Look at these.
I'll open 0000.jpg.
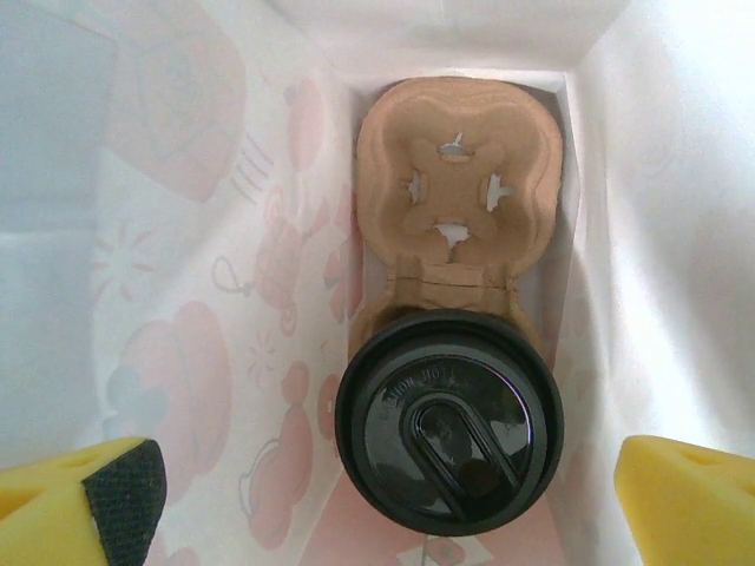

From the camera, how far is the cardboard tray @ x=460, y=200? about 11 in
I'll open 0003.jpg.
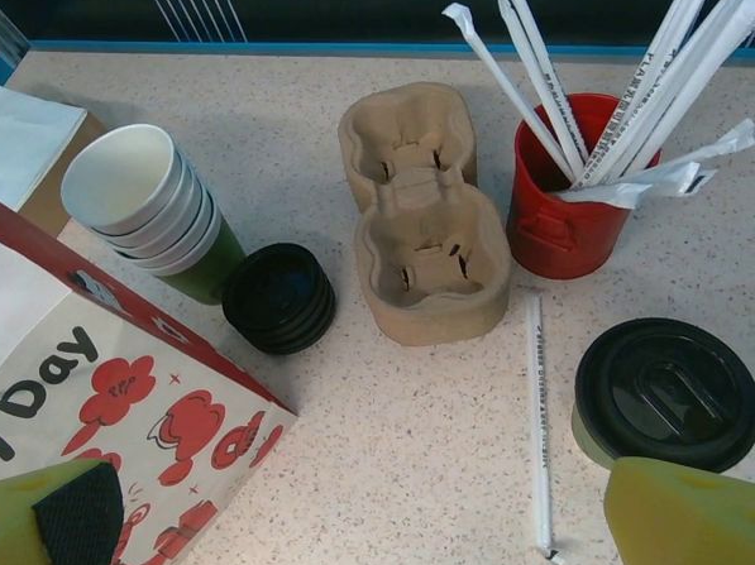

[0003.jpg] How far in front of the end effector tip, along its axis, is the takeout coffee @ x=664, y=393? about 6 in
